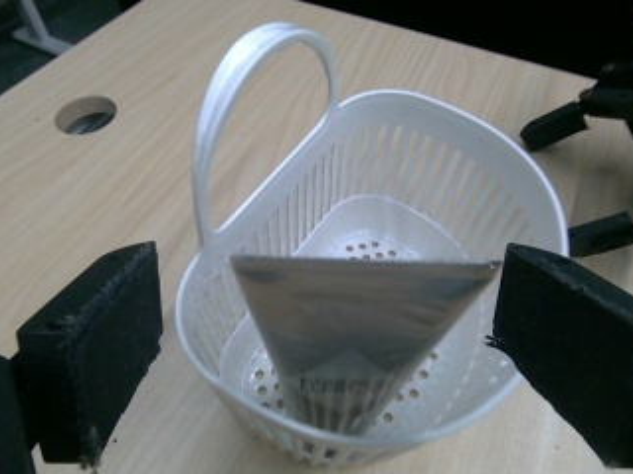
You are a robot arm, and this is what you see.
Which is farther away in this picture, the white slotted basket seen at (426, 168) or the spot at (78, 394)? the white slotted basket seen at (426, 168)
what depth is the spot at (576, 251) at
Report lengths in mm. 263 millimeters
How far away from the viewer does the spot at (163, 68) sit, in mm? 379 millimeters
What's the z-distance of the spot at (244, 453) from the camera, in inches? 8.1 inches
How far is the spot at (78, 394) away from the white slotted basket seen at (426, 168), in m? 0.200 meters
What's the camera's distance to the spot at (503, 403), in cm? 22.6 centimeters
